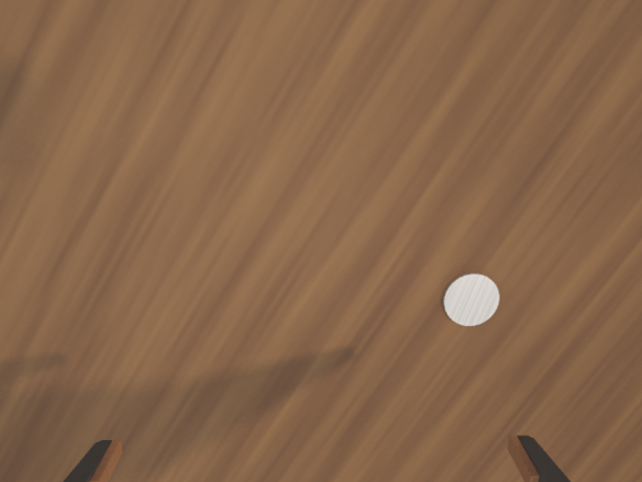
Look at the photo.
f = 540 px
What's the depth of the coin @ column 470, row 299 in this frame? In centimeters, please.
21.7 cm
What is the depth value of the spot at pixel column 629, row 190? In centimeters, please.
21.0 cm
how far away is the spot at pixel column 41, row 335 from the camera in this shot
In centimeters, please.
21.4 cm
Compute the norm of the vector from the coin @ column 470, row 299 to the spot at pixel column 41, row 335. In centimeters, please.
17.1 cm
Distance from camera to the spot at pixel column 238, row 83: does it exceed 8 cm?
yes
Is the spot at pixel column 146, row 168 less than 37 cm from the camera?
yes
